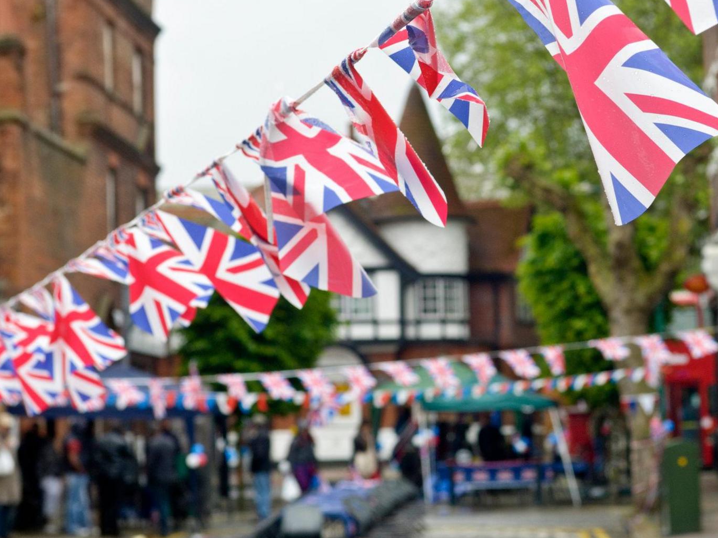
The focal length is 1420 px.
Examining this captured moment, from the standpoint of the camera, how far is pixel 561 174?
32.4 meters

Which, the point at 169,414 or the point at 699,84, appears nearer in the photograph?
the point at 169,414

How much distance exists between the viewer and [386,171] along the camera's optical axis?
15.6 ft

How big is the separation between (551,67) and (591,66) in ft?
115

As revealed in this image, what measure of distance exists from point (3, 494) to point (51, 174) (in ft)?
33.6

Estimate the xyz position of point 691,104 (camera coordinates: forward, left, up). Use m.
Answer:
(3.58, -0.84, 0.42)

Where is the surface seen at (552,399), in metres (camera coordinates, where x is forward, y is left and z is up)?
(29.80, -4.07, -2.76)

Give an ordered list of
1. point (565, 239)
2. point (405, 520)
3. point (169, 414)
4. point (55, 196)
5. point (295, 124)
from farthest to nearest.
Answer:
point (565, 239), point (55, 196), point (169, 414), point (405, 520), point (295, 124)

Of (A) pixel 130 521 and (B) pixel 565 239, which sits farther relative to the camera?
(B) pixel 565 239

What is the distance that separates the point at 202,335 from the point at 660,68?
101 ft

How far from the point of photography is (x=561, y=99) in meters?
38.7

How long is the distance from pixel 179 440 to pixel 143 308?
18361 mm

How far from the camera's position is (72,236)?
31493 mm

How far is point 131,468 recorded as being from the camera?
2296 cm

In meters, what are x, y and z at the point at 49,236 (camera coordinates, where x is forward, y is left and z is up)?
(29.86, 6.43, 0.68)

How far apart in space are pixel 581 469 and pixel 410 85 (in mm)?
23468

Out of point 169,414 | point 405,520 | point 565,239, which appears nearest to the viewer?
point 405,520

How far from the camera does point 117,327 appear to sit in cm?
3402

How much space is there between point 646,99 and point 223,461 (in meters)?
27.0

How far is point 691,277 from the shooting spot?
90.9ft

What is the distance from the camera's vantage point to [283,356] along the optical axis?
34.8 m

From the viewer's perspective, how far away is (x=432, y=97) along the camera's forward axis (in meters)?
4.34

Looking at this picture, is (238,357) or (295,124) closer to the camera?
(295,124)
